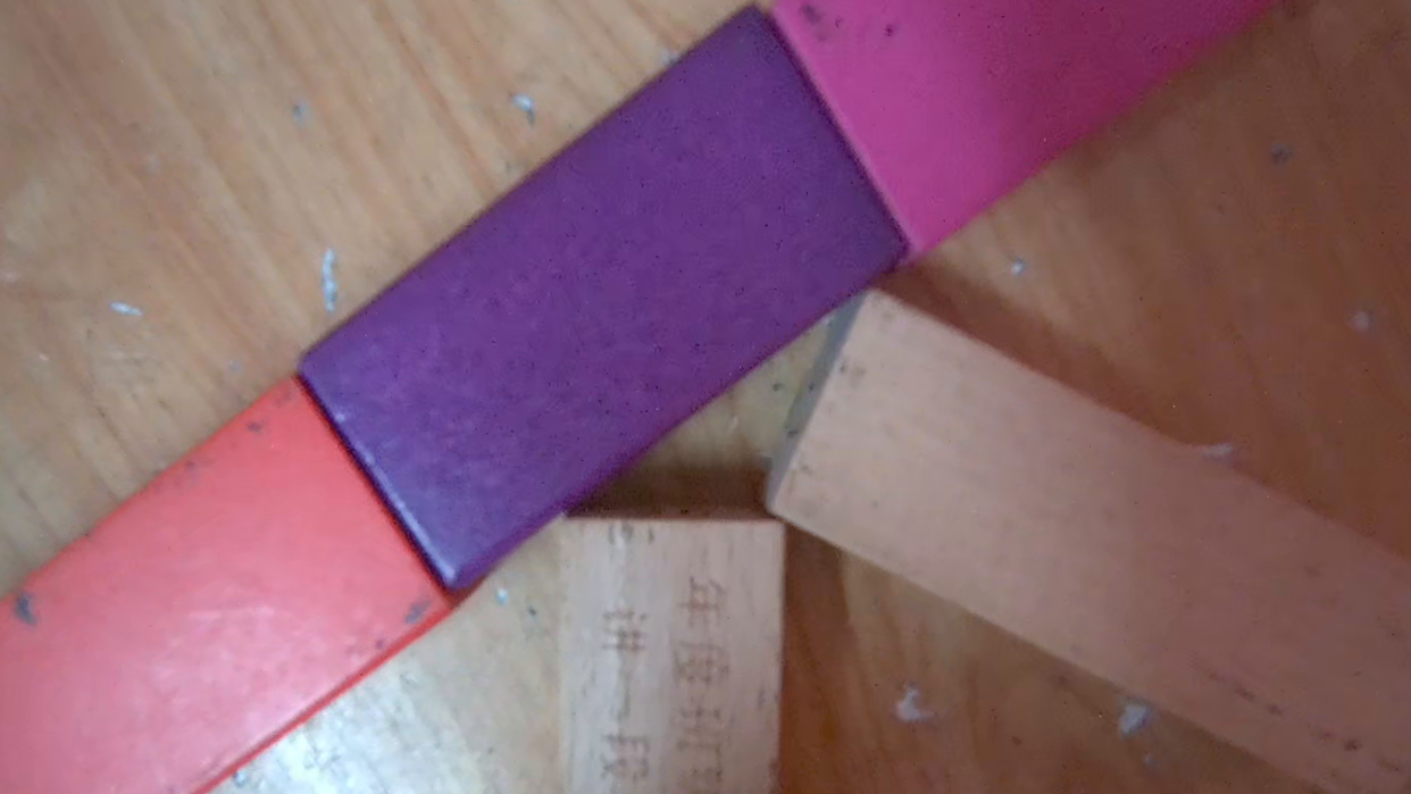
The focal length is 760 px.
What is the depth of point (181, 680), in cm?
8.4
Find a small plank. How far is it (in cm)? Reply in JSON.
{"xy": [943, 465], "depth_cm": 8.1}
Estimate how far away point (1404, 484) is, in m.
0.093
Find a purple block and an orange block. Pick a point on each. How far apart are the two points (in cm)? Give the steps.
Purple block: pixel (701, 228), depth ≈ 7.8 cm
Orange block: pixel (247, 588), depth ≈ 8.3 cm
Offset across the image ≈ 6.0 cm
Depth offset = 8.3 − 7.8 = 0.5 cm
Distance = √(offset across the image² + depth offset²) = √(6.0² + 0.5²) = 6.0 cm
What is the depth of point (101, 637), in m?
0.084
